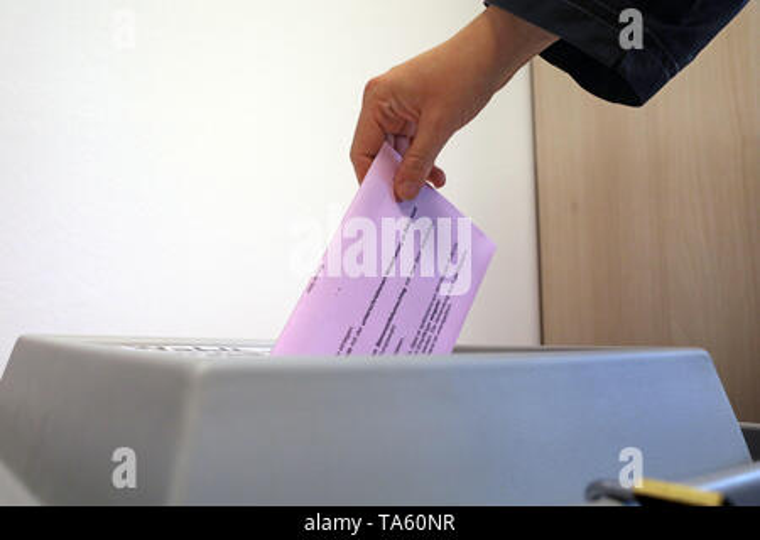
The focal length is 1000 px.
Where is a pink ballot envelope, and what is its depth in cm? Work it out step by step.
Position in the image: (390, 275)
Edge pixels: (272, 355), (456, 210)
Apparent size = √((456 − 272)² + (355 − 210)²) = 234 px
Physical size ≈ 17.5 cm
Distance = focal length × physical size / apparent size = 1000 × 17.5 / 234 = 74.8 cm
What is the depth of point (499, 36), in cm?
75.1
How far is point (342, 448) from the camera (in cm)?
54.9
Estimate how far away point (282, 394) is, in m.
0.548
